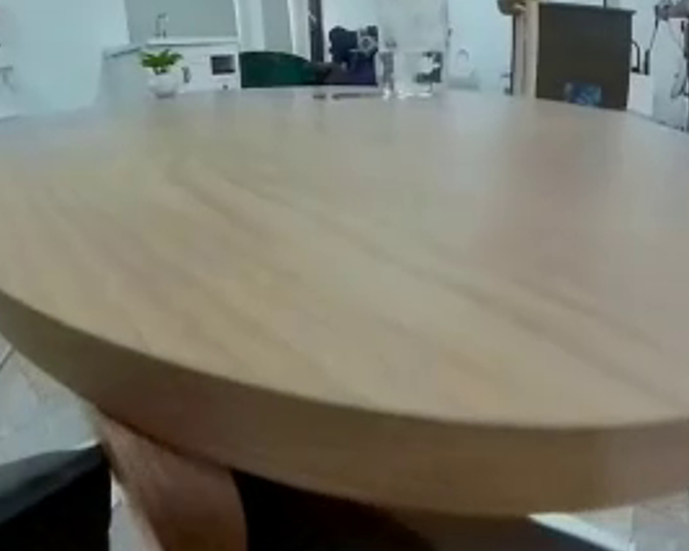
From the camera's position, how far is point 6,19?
144.6cm

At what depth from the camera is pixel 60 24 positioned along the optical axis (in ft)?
5.835

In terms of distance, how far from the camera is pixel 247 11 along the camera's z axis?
11.066 feet

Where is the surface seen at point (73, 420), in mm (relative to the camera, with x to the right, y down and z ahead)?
(-398, 238, 480)

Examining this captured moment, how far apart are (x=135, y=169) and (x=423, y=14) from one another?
12.82 inches

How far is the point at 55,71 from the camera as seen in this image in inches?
72.90

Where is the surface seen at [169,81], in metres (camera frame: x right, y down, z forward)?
(-0.295, -0.363, 0.613)

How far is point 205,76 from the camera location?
8.395 ft

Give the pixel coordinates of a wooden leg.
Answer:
[180, 549]

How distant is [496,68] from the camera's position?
5.005m

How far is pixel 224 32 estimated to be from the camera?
127.06 inches

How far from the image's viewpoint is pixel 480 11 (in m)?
4.715
